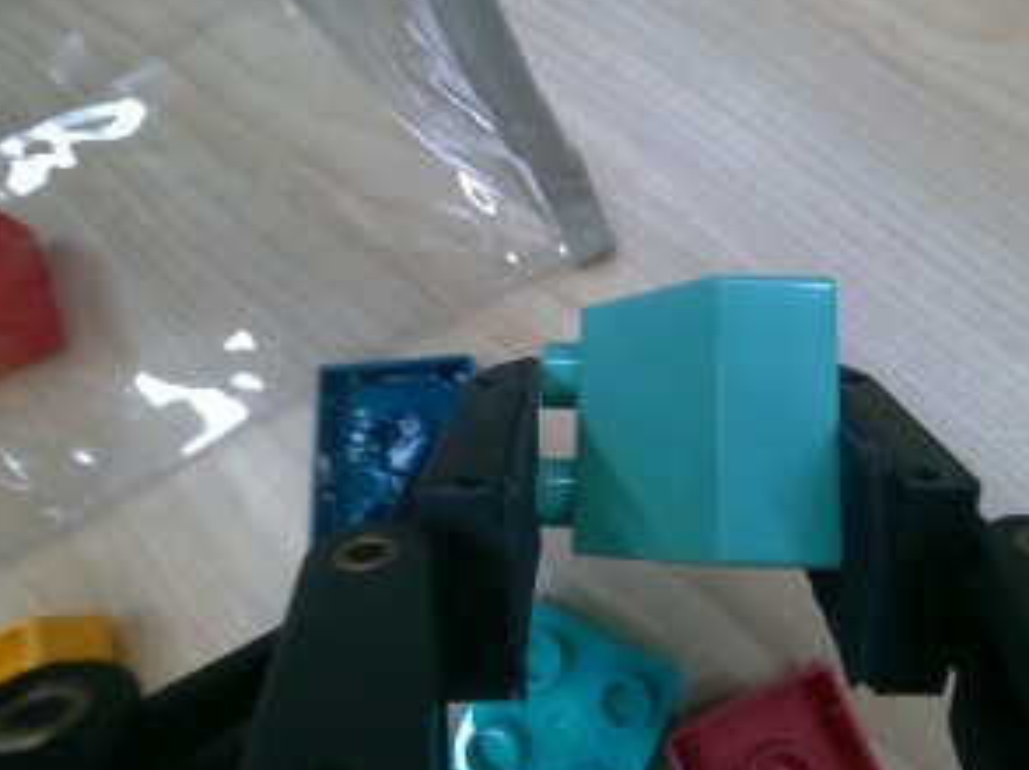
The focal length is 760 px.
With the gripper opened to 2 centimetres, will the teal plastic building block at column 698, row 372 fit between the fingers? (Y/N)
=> N
